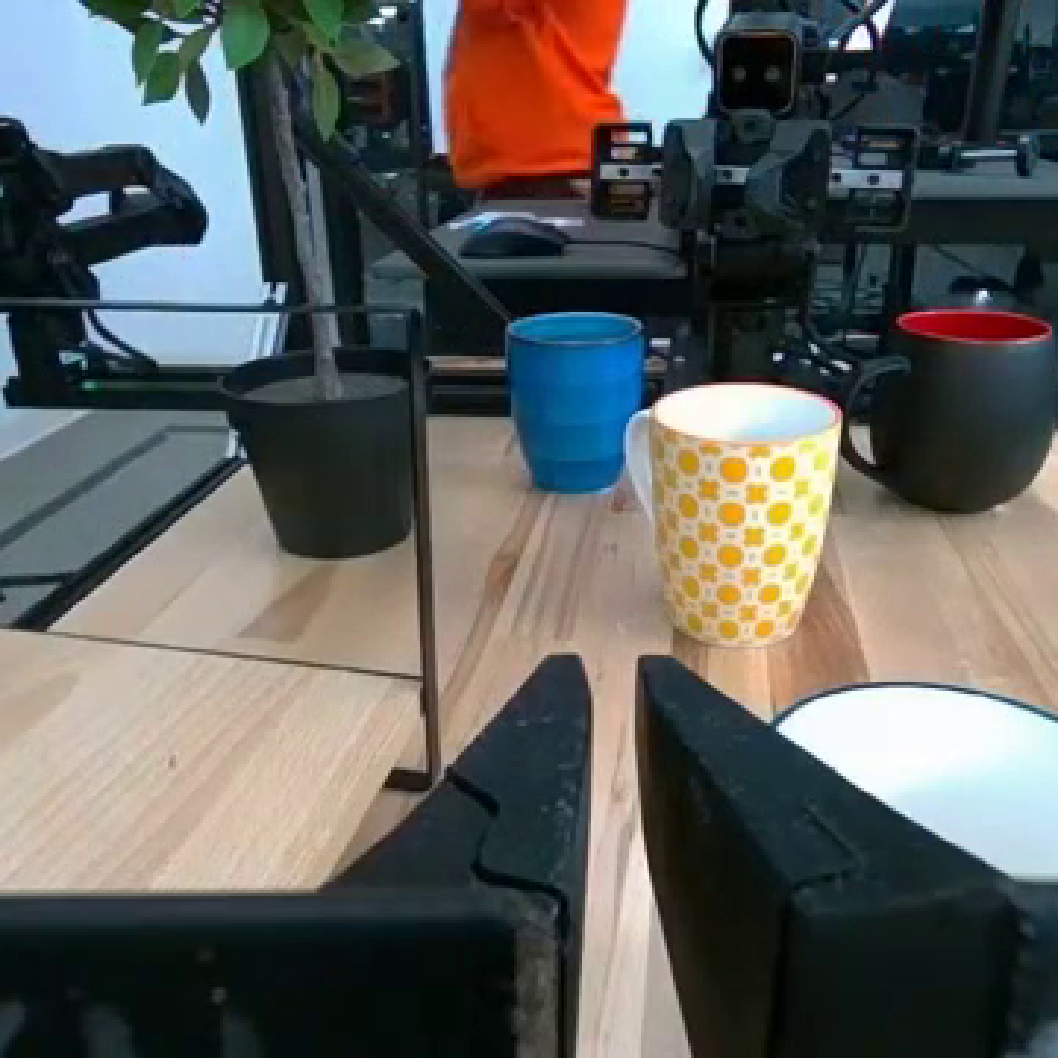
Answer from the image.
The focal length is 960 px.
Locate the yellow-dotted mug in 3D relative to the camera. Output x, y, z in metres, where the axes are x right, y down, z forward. (0.083, -0.036, 0.398)
